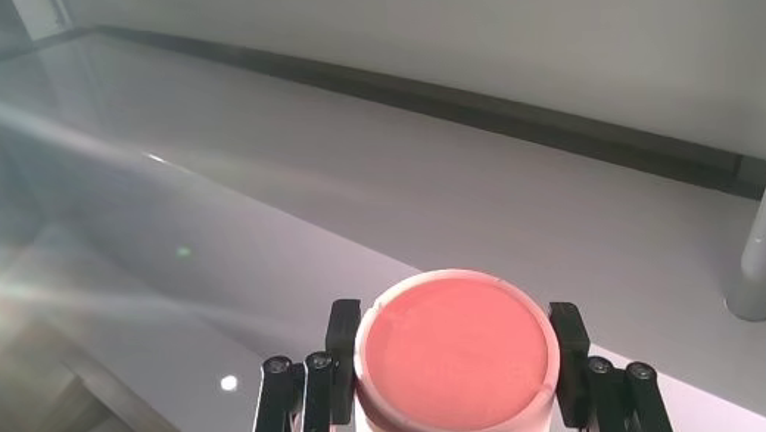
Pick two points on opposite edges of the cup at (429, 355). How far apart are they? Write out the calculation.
True span ≈ 5.4 cm
Opposite edges: (355, 355), (559, 355)
Apparent span = 559 - 355 = 204 px
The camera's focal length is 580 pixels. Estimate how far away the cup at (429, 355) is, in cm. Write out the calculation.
Distance = focal length * true span / apparent span = 580 * 5.4 / 204 = 15.4 cm
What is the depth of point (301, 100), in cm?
121.8
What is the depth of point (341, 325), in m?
0.168
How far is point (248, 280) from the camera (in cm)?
115.0
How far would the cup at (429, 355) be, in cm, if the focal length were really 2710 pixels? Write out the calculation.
Distance = focal length * true span / apparent span = 2710 * 5.4 / 204 = 71.7 cm
